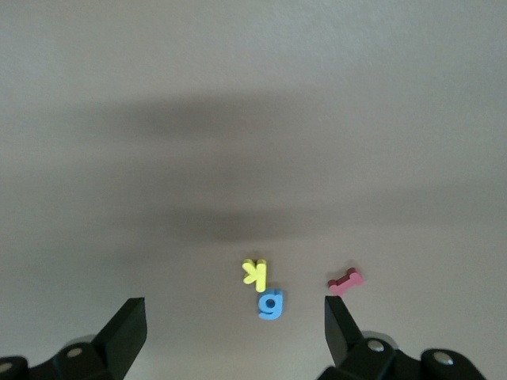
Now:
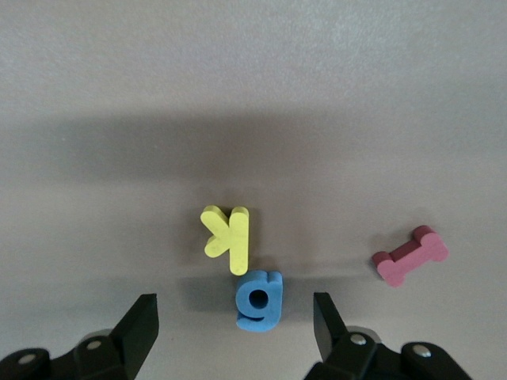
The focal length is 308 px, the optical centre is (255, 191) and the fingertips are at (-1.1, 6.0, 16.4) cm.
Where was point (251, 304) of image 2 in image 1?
[266, 306]
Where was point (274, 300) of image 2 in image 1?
[278, 304]
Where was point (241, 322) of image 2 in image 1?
[261, 315]
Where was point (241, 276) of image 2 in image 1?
[261, 292]
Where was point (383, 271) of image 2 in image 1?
[332, 289]
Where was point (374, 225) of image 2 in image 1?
[327, 266]
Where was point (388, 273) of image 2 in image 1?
[334, 291]
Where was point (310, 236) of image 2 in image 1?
[296, 272]
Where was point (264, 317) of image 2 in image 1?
[273, 312]
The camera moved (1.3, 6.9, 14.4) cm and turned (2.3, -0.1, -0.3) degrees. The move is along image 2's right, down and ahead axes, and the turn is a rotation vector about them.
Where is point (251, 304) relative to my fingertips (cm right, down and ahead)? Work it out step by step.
In image 1: (266, 306)
Lens distortion: small, but the point shifts too little to triangulate reliably
Depth by eye ≈ 15.4 cm
Right of the camera = (x - centre x) * depth / focal length = (251 - 255) * 15.4 / 308 = -0.2 cm
Down from the camera = (y - centre y) * depth / focal length = (304 - 191) * 15.4 / 308 = 5.7 cm
Offset = (right, down, depth) - fingertips = (-0.2, 5.7, 15.4) - (-1.1, 6.0, 16.4) = (0.9, -0.3, -1.0) cm
Would closing now pinch that exact spot? yes
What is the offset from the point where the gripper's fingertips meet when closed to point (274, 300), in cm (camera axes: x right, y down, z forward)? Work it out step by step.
In image 1: (278, 304)
Lens distortion: small, but the point shifts too little to triangulate reliably
Depth by eye ≈ 15.2 cm
Right of the camera = (x - centre x) * depth / focal length = (274 - 255) * 15.2 / 308 = 0.9 cm
Down from the camera = (y - centre y) * depth / focal length = (300 - 191) * 15.2 / 308 = 5.4 cm
Offset = (right, down, depth) - fingertips = (0.9, 5.4, 15.2) - (-1.1, 6.0, 16.4) = (2.0, -0.6, -1.2) cm
Would closing now pinch that exact spot? maybe
